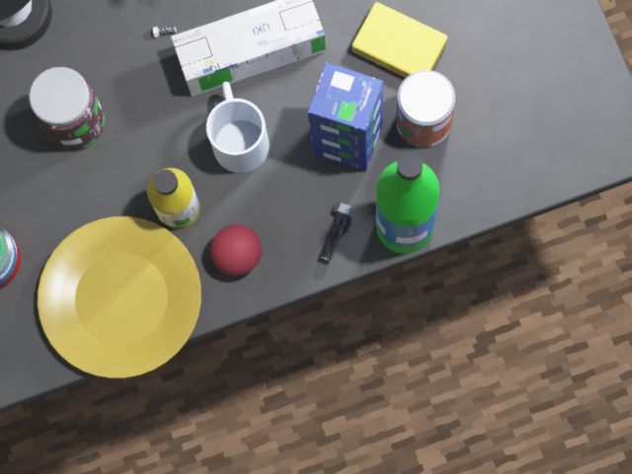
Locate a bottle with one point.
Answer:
(173, 198)

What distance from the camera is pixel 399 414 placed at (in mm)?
2837

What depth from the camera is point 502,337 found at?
286.1 centimetres

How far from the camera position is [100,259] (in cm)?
217.7

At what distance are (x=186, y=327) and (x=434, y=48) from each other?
0.497 metres

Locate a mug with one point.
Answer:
[237, 133]

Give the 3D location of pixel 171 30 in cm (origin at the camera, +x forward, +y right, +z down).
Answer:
(224.1, -19.7, -28.2)

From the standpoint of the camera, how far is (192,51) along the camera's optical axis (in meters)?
2.169

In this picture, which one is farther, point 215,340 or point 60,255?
point 215,340

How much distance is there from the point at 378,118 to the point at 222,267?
279 mm

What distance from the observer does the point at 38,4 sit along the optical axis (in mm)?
2228

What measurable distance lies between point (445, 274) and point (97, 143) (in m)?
0.873

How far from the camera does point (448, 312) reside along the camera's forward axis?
9.429ft

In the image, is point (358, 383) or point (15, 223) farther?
point (358, 383)

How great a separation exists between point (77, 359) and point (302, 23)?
531 millimetres

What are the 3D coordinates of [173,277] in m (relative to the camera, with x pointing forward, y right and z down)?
(2.163, -0.188, 0.054)

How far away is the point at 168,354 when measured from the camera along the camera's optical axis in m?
2.129

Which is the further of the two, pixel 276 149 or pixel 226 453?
pixel 226 453

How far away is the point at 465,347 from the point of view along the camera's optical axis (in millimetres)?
2859
